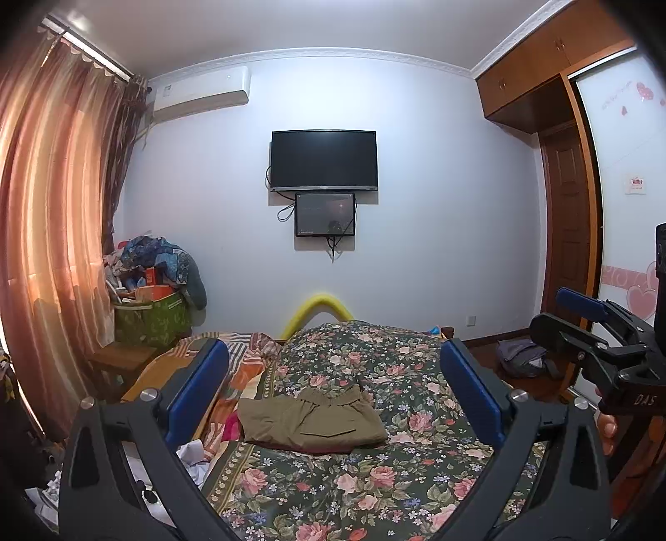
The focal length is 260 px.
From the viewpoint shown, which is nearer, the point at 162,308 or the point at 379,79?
the point at 162,308

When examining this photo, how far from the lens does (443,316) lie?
189.3cm

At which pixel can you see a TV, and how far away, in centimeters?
(324, 160), 160.0 centimeters

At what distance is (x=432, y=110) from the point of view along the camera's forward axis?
166.4 centimetres

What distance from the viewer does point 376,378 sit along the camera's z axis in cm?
73.6

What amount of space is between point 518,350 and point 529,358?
0.356 ft

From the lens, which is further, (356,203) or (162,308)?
(356,203)

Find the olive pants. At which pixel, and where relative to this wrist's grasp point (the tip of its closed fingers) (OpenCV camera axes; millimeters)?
(312,420), offset (-48, 303, 362)

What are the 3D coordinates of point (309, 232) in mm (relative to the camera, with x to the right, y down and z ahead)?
(-164, -234, 1653)

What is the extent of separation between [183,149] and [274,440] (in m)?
2.005

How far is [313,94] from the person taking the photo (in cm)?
158.8

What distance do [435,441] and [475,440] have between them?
0.096 meters

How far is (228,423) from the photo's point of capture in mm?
526

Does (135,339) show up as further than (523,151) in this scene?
No

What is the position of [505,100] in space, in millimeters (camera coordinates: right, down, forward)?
(1334, -1311, 1333)

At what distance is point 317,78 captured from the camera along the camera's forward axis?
156.7 cm

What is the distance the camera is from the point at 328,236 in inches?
68.13

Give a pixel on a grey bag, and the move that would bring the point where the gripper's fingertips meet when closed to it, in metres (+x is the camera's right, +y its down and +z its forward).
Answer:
(520,357), offset (1.257, 0.572, 1.190)

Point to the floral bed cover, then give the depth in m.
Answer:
[374, 478], 0.334 m

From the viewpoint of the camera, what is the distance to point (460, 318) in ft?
6.277

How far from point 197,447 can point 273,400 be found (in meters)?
0.242
